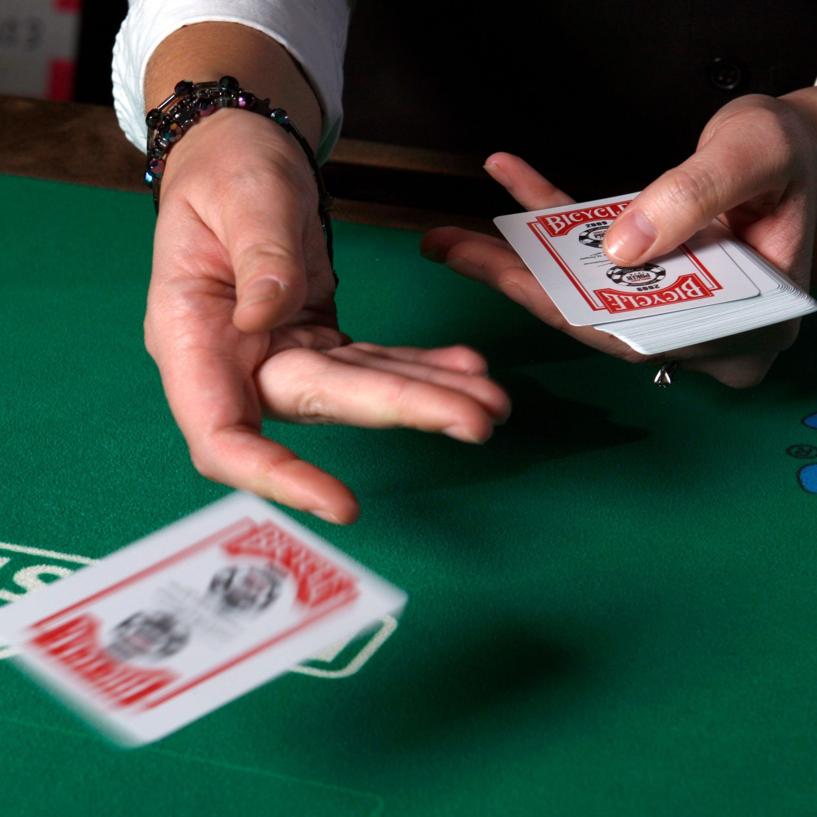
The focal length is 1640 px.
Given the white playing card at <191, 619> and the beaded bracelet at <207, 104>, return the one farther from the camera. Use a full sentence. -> Ranking the white playing card at <191, 619> and the beaded bracelet at <207, 104> by depth, the farther comes out as the beaded bracelet.
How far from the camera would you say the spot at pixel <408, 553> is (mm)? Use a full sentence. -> Relative to the camera, the spot at pixel <408, 553> sits at a depth of 509 millimetres.
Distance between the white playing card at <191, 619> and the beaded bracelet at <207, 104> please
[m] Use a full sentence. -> The distance separating the white playing card at <191, 619> and the beaded bracelet at <207, 104> is roughly 0.20 metres.
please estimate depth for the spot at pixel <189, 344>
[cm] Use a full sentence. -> From the viewpoint of this photo, the spot at pixel <189, 344> is 51 centimetres away.
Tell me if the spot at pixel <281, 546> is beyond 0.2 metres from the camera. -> yes
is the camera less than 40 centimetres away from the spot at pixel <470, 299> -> no
